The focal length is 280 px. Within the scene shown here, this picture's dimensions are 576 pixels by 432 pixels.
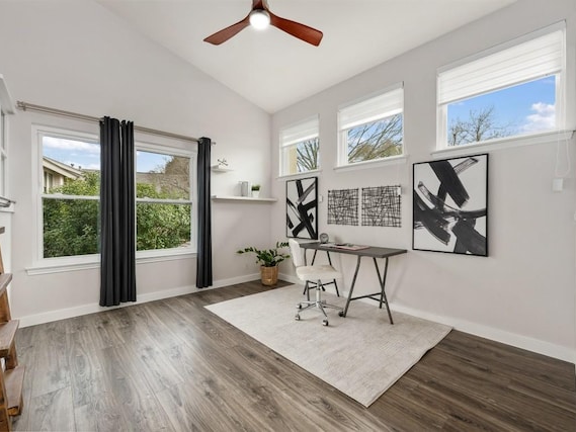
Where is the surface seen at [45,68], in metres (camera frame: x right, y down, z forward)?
(-2.74, -1.66, 2.98)

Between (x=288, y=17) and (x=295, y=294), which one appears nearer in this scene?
(x=288, y=17)

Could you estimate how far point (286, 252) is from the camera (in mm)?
4919

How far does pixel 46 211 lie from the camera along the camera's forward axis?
10.1 ft

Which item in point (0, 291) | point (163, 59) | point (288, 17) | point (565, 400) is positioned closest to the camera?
point (0, 291)

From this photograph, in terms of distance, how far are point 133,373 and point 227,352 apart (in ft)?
2.42

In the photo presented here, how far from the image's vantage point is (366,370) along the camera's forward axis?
2161 mm

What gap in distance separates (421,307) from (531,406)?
4.64ft

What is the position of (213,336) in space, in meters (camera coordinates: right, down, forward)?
(-0.75, 1.19, 2.72)

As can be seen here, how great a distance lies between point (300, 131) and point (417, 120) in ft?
6.56

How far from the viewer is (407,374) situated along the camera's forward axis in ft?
7.01

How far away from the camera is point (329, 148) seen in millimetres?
4198

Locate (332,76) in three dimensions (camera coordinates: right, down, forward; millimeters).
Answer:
(613, -1961, 3938)

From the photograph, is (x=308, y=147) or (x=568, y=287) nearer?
(x=568, y=287)

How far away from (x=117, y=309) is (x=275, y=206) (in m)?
2.92

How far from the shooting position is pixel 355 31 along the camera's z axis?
315 cm

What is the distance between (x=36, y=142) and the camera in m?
2.98

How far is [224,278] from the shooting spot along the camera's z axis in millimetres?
4552

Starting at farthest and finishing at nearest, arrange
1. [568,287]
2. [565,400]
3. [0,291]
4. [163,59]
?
[163,59]
[568,287]
[565,400]
[0,291]

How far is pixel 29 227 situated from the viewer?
2931mm

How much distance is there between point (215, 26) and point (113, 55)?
1363mm

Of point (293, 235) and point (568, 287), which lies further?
point (293, 235)

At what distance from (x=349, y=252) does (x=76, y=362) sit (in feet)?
8.90
